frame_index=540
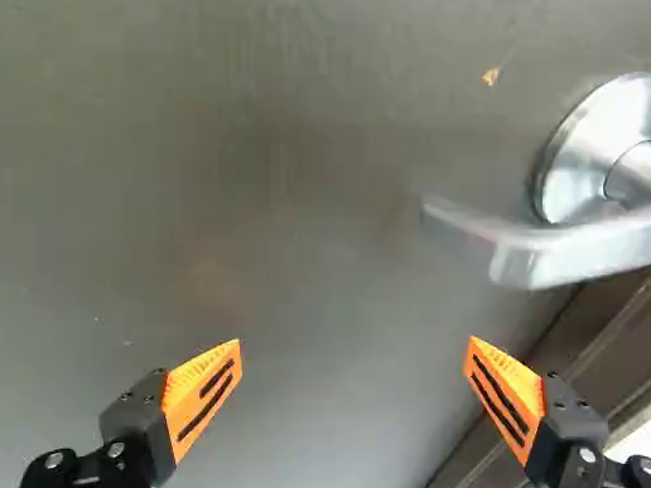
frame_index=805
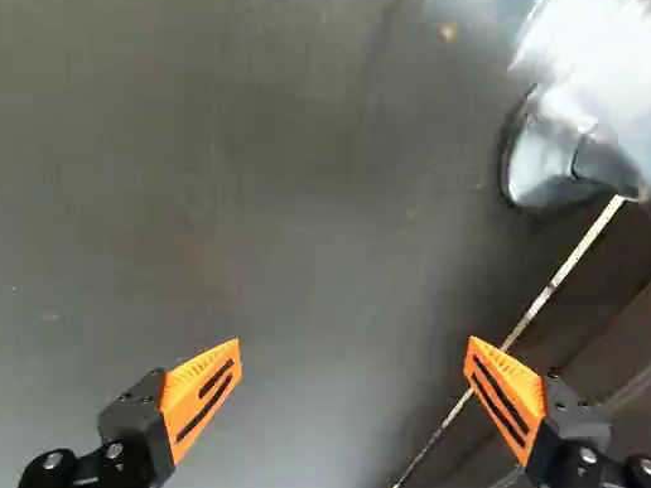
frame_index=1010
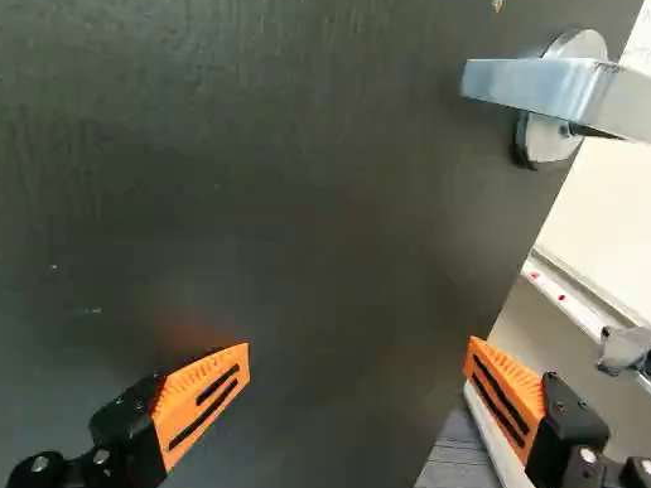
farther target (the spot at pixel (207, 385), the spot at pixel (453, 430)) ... the spot at pixel (453, 430)
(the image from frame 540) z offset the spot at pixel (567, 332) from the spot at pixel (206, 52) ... 12.5 cm
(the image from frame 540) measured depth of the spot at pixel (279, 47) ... 12.3 cm
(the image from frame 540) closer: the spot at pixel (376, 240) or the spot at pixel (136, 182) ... the spot at pixel (136, 182)
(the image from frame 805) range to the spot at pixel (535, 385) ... 12.3 cm
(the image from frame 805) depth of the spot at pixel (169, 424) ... 11.7 cm
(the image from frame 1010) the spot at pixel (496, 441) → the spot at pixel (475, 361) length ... 108.6 cm
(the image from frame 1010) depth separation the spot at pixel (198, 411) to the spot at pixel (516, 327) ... 90.5 cm
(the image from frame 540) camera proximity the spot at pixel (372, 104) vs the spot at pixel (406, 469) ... the spot at pixel (372, 104)
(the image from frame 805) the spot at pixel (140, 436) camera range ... 10.5 cm
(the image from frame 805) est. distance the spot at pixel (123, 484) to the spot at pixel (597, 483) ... 15.1 cm
